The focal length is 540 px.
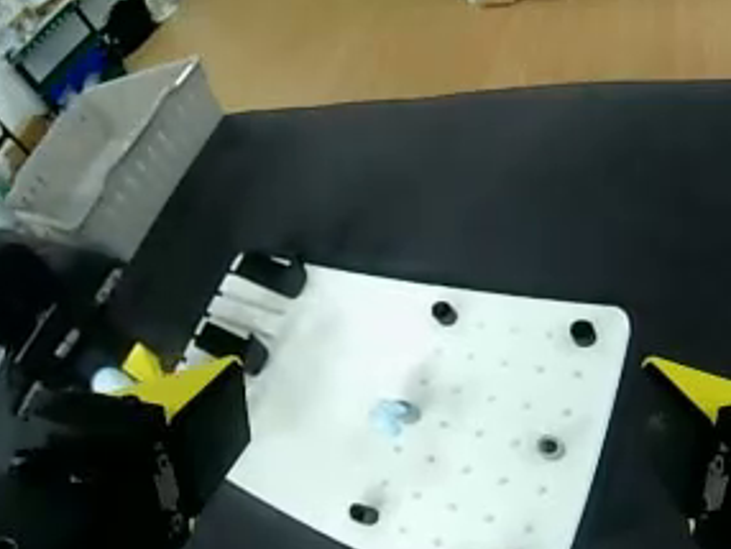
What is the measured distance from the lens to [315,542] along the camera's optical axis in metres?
0.279

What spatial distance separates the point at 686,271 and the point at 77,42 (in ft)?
15.158

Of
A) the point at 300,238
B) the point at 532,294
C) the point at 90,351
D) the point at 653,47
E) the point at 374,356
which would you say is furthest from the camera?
the point at 653,47

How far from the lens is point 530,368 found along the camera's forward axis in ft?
0.881

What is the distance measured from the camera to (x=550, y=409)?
0.823 feet

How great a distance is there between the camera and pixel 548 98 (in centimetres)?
37.0

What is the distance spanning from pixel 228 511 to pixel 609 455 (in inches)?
9.03

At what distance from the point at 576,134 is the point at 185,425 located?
327 mm

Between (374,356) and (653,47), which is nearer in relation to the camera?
(374,356)

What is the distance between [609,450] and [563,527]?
0.043 metres

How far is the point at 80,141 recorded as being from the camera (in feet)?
2.438

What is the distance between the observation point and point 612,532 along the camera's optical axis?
0.683ft

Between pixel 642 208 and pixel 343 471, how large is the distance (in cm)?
22.8

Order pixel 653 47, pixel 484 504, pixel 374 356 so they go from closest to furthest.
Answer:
pixel 484 504, pixel 374 356, pixel 653 47

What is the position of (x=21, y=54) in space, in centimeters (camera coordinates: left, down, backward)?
(276.8, -150.9, -334.7)

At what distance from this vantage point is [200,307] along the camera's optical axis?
0.436 meters

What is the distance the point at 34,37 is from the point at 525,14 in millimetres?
3682

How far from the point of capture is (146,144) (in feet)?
1.740

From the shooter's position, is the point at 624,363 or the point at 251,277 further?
the point at 251,277

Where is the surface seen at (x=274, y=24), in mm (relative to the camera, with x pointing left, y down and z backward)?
(527, -1310, -2659)

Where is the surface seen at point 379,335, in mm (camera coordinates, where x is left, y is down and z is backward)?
(-8, 37, -328)

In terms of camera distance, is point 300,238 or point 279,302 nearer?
point 279,302

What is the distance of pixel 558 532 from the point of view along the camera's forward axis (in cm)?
21.8
